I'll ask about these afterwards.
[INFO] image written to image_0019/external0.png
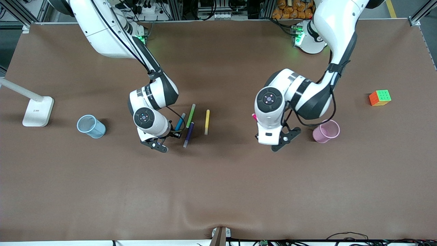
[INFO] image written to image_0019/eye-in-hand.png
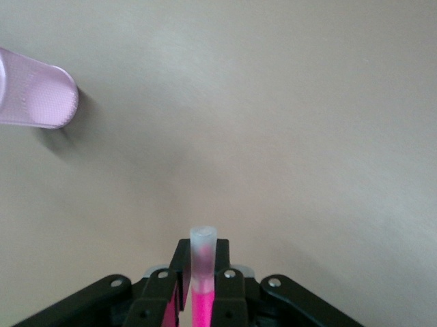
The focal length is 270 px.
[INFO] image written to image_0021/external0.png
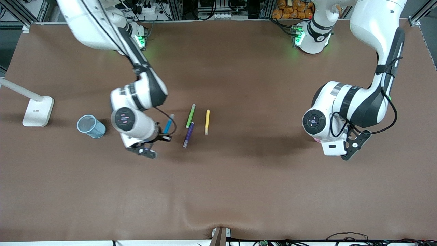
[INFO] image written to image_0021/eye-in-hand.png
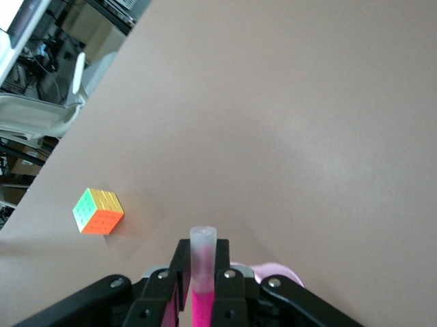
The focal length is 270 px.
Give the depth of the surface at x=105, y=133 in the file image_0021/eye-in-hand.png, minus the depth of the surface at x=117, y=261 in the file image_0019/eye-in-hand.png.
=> 281 millimeters
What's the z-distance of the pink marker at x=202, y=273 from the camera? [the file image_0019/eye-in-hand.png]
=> ~148 millimeters
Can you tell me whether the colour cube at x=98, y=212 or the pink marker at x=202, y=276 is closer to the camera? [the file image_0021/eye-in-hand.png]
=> the pink marker
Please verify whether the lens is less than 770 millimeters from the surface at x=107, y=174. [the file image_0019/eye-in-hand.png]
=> yes
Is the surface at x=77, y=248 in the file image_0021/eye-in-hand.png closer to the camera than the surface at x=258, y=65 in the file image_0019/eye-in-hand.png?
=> no
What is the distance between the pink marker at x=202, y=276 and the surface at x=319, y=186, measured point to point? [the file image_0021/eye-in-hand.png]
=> ~218 millimeters
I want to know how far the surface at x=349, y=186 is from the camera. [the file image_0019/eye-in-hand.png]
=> ~287 millimeters
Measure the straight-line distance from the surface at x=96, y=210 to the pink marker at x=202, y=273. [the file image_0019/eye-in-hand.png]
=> ~254 millimeters
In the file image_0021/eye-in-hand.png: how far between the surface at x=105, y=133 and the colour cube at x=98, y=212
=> ~232 millimeters
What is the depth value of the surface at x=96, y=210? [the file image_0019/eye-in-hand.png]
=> ~349 millimeters
